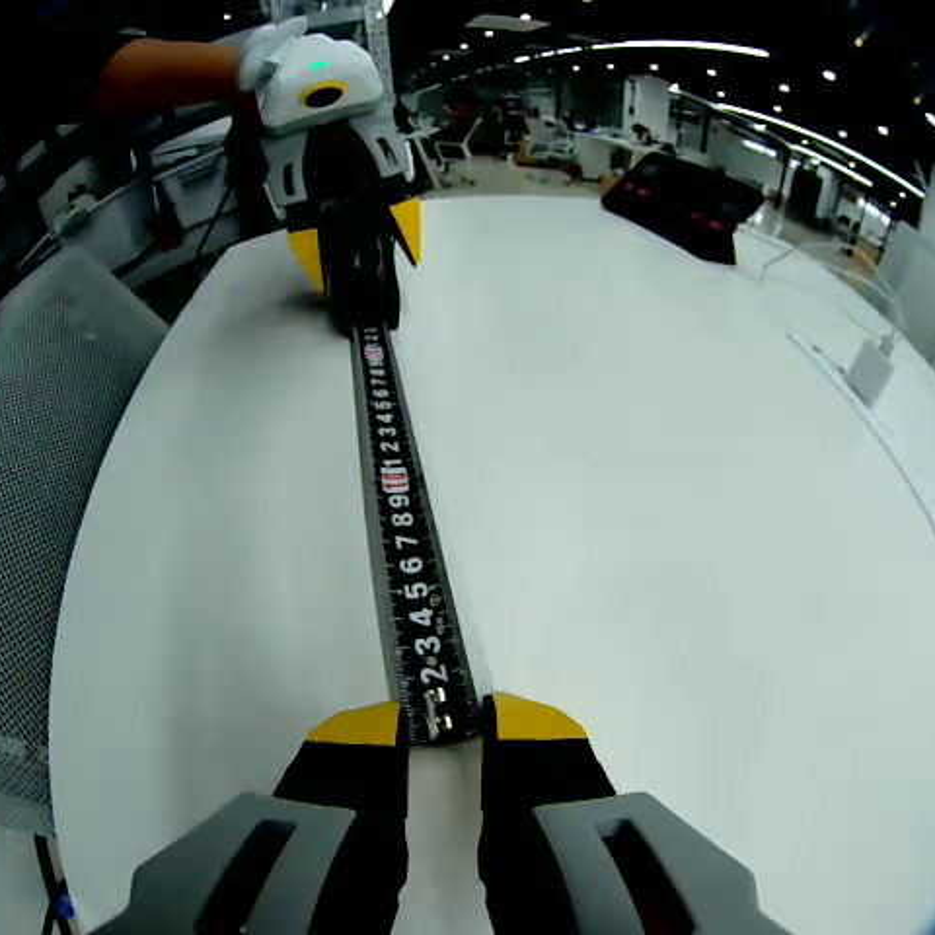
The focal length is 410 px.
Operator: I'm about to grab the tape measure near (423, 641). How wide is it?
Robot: 2.6 cm
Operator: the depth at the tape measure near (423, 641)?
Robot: 12.9 cm
